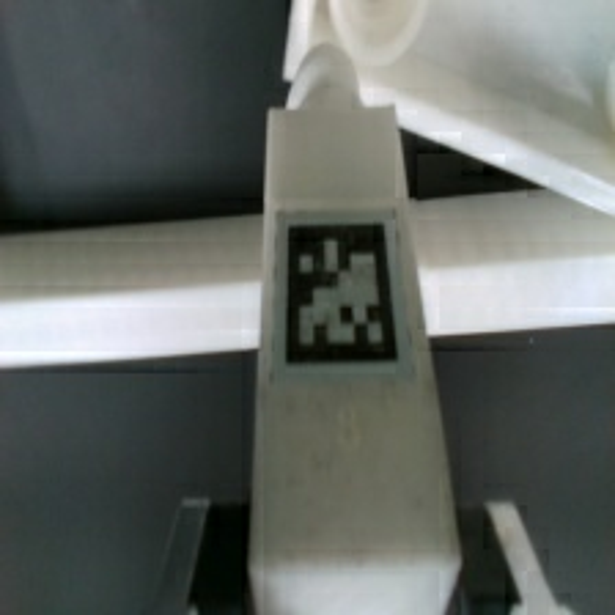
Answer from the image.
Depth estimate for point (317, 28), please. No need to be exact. Approximately 0.15 m.
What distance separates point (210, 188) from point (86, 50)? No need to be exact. Approximately 0.06 m.
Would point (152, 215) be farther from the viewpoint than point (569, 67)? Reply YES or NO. YES.
